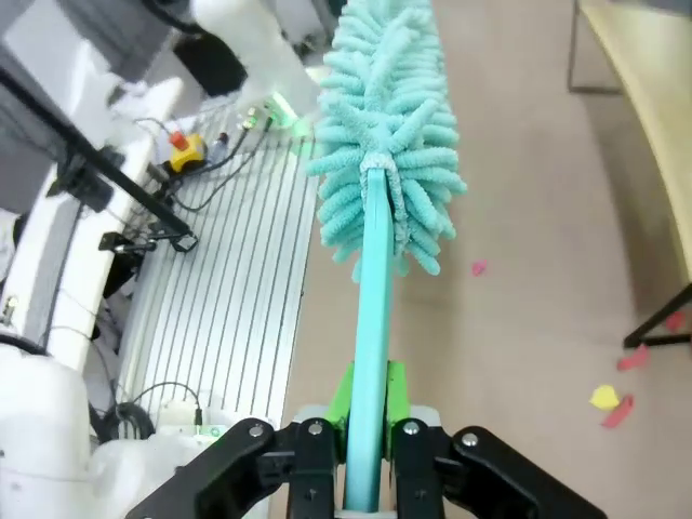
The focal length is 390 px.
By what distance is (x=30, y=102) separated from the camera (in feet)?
1.689

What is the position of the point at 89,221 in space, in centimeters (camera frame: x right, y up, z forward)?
(-62.8, 12.6, 86.9)

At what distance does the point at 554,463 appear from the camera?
0.315 meters

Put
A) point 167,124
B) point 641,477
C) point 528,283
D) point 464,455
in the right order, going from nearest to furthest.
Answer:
1. point 464,455
2. point 641,477
3. point 528,283
4. point 167,124

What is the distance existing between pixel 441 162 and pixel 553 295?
0.979 feet

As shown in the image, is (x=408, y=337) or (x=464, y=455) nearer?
(x=464, y=455)

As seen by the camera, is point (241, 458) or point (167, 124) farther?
point (167, 124)

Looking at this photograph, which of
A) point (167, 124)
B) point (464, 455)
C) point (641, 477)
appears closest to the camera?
point (464, 455)

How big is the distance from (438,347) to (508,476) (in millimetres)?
348

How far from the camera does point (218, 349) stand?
0.679 meters

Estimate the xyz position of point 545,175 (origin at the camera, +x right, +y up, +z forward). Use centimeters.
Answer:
(25.7, 11.6, 42.7)

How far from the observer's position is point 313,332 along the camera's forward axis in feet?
1.626

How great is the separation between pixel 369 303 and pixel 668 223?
42.7 cm

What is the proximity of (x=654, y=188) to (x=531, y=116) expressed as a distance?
0.195 m

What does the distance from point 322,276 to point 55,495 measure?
16.23 inches

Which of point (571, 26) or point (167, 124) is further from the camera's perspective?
point (167, 124)

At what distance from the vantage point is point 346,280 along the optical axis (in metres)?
0.501

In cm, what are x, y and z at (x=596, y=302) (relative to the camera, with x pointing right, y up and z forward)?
(27.4, -3.3, 35.2)

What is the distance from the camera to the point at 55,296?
81.1cm

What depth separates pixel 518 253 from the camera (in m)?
0.413

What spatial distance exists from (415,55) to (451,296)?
12.13 inches

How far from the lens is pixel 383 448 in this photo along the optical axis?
0.347ft

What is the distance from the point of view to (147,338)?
2.435ft
